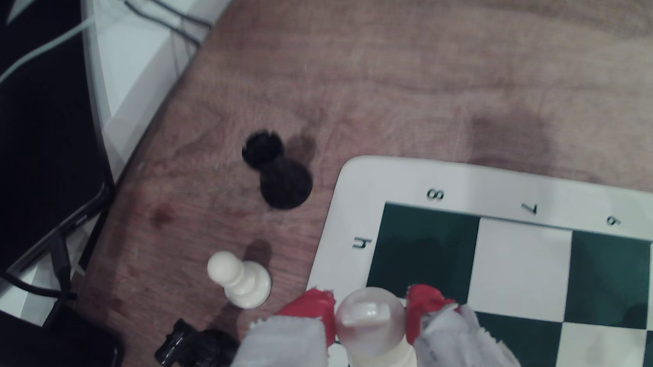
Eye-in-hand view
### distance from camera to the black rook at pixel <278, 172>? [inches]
Maybe 7.3 in.

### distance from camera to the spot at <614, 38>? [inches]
Maybe 8.3 in.

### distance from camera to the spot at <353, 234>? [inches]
Maybe 7.5 in.

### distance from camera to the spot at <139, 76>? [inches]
Maybe 11.0 in.

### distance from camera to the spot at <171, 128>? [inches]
Maybe 9.4 in.

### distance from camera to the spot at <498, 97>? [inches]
Maybe 8.1 in.

